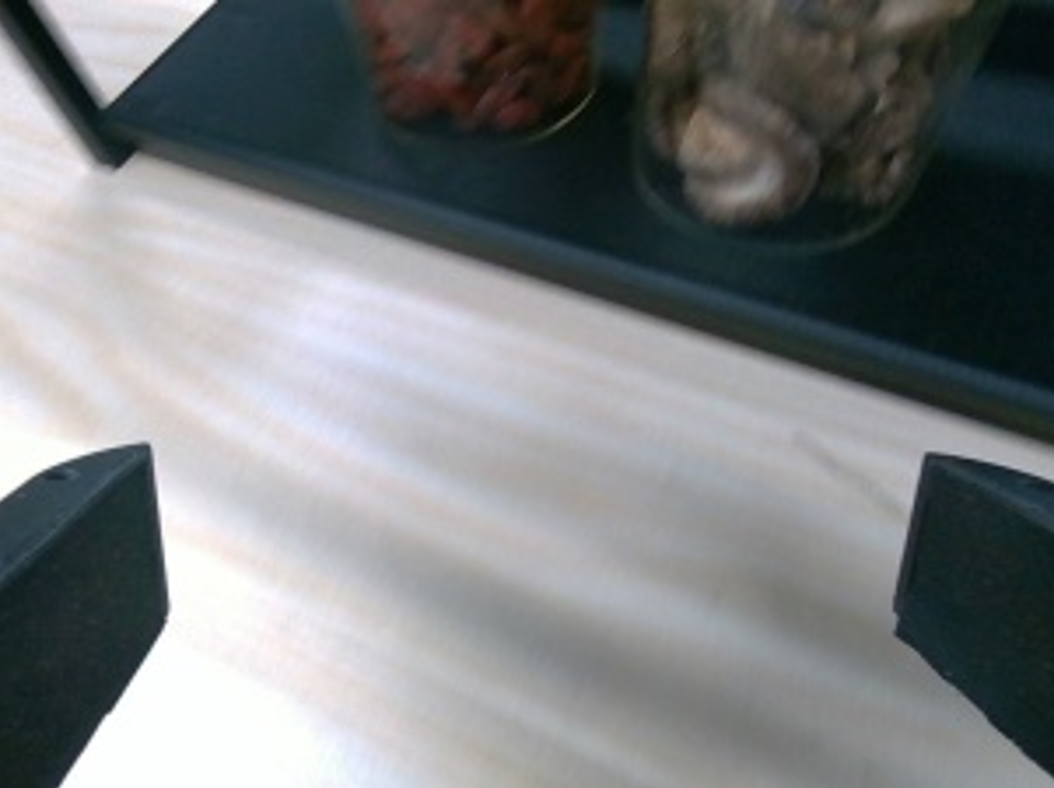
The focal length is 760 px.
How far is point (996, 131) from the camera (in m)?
0.180
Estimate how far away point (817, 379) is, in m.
0.168
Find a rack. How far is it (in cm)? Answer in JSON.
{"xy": [1006, 309], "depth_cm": 15.5}
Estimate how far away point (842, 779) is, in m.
0.130
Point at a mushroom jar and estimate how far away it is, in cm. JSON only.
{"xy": [796, 89], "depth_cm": 14.6}
